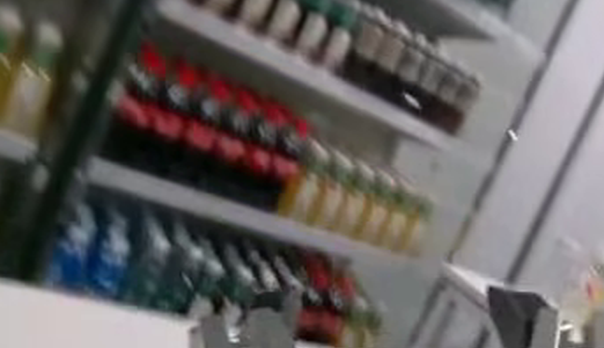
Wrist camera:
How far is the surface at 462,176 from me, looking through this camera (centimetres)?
Close to 156.9 cm.
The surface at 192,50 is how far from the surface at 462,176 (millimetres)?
The distance is about 782 mm.
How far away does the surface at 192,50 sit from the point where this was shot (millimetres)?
Estimated at 1460 mm.
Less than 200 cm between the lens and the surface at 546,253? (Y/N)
N.
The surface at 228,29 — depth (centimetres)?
Approximately 123.4 cm.
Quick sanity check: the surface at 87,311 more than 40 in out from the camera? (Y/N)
N.
